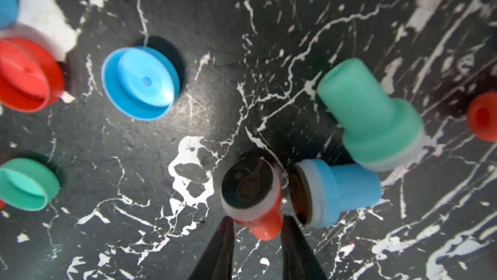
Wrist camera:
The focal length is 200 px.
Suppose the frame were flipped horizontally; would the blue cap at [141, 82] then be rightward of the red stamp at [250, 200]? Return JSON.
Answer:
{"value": "yes"}
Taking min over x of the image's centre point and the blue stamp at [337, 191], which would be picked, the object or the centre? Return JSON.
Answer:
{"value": "the centre"}
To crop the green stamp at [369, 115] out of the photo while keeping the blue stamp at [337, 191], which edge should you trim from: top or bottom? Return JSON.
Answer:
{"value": "top"}
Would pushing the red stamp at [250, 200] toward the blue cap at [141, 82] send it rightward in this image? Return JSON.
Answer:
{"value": "no"}
